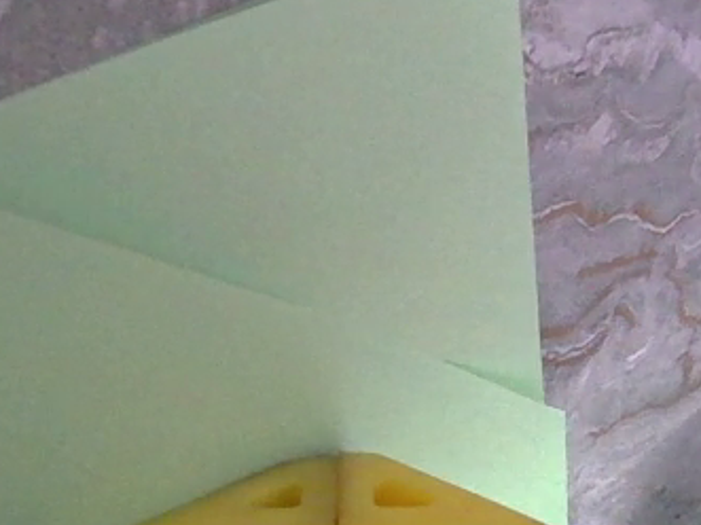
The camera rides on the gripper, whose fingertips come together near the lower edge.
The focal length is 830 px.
How far must the end effector travel sideways and vertically to aim directly at the green paper at (7, 388)?
Answer:
left by 2.4 cm, up by 3.2 cm
